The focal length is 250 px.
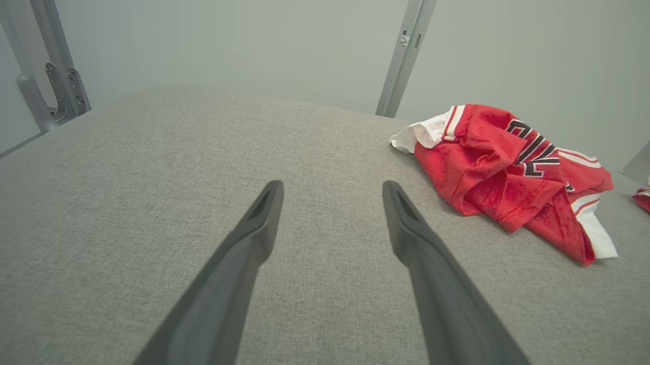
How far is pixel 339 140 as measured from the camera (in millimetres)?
356

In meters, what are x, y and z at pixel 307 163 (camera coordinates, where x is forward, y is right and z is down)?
(0.296, -0.021, -0.010)

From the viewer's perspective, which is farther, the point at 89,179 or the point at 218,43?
the point at 218,43

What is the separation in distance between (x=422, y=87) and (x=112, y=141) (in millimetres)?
775

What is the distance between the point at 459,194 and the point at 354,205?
0.372 feet

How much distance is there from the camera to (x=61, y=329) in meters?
0.138

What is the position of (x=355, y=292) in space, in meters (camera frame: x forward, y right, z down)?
(0.186, 0.023, 0.093)

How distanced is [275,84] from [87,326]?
737mm

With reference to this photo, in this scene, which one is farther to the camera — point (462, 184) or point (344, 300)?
point (462, 184)

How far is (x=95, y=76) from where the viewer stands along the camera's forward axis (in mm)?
777

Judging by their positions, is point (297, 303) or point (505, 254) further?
point (505, 254)

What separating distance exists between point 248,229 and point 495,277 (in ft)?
0.769

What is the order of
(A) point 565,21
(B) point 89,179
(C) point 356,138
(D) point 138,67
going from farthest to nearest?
(D) point 138,67, (A) point 565,21, (C) point 356,138, (B) point 89,179

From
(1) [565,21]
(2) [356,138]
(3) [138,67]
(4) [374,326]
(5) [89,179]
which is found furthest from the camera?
(3) [138,67]

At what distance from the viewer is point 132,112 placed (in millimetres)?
347

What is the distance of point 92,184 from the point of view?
22.3cm

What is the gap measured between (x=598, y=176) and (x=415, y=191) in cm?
23.6

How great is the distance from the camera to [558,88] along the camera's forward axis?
2.464 feet

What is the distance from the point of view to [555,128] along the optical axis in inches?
32.68

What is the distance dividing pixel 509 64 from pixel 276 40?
2.260 ft

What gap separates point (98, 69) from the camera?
2.513 ft

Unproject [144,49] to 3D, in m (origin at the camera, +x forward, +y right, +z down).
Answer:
(0.730, -0.549, -0.368)

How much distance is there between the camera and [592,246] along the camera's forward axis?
245 mm
